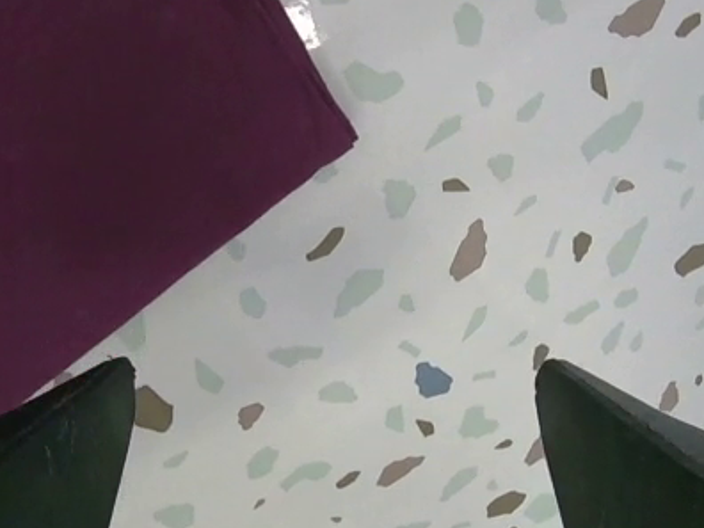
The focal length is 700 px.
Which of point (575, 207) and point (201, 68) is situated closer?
point (201, 68)

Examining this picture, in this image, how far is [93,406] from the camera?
0.123m

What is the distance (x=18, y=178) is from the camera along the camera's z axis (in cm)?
16.4

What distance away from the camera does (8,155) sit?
16.1cm

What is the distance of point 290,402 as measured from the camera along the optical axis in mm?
236

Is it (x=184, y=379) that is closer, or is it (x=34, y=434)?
(x=34, y=434)

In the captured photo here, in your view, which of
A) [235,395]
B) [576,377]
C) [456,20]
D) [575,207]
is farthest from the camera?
[575,207]

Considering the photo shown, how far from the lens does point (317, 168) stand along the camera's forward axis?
0.197m

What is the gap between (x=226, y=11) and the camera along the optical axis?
168 mm

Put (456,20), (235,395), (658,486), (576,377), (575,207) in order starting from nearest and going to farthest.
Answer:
1. (658,486)
2. (576,377)
3. (456,20)
4. (235,395)
5. (575,207)

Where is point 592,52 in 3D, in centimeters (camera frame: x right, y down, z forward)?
(7.5, -6.5, 22.0)

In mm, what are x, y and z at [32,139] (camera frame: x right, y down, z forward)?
(-74, -29, 162)

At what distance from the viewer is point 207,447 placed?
229 millimetres

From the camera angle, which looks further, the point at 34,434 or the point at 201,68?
the point at 201,68

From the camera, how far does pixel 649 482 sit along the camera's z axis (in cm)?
9.5

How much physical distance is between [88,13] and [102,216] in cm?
4.9

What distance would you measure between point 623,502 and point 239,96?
128 mm

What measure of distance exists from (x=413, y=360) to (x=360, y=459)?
0.046 metres

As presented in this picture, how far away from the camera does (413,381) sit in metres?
0.256

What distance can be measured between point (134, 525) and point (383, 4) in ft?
0.599

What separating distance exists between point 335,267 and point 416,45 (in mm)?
69

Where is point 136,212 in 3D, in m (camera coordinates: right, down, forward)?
(-0.056, -0.013, 0.180)

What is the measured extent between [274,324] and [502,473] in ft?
0.483
